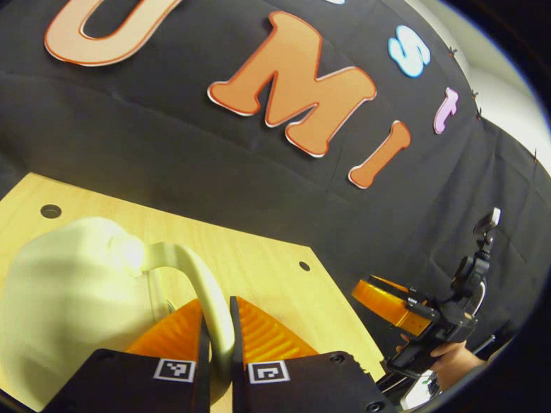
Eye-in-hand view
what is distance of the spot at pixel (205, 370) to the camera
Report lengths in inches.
Roughly 2.4 in from the viewpoint.
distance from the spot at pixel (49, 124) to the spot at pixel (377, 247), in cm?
Around 147.2 cm, point to point.
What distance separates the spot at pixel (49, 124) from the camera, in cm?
Depth: 30.5 cm.
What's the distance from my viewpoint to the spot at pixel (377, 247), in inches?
It's 45.1 in away.
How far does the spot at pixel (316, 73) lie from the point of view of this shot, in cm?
Close to 45.8 cm.
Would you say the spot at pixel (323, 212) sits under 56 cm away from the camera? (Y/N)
N.
